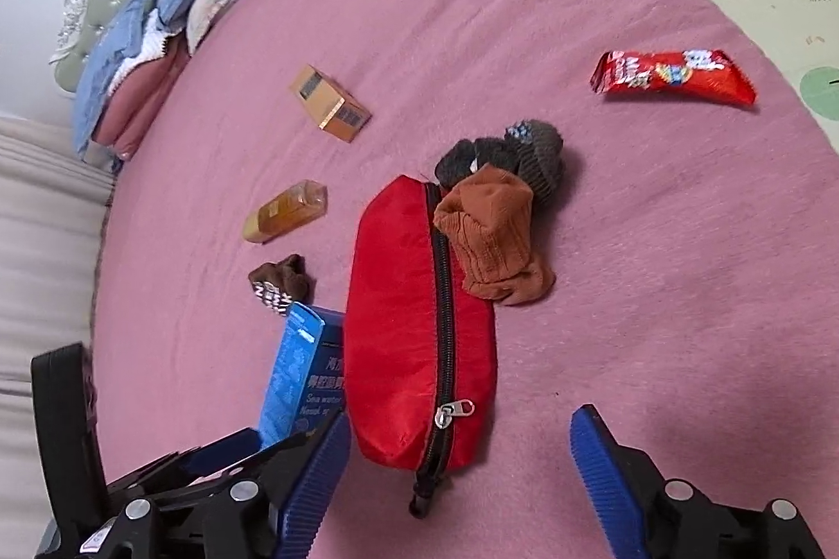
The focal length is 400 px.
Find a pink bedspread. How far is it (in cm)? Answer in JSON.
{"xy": [727, 310], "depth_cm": 17.3}
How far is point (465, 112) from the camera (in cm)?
27.2
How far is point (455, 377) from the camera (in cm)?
21.7
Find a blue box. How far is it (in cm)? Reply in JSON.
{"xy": [306, 383], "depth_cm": 24.8}
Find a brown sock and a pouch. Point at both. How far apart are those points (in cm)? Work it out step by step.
Brown sock: pixel (485, 215), depth ≈ 18.9 cm
Pouch: pixel (421, 354), depth ≈ 22.7 cm
Gap in the image plane ≈ 8.0 cm
Depth gap = 22.7 - 18.9 = 3.8 cm
Total distance = √(gap in the image plane² + depth gap²) = √(8.0² + 3.8²) = 8.9 cm
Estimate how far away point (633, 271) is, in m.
0.201
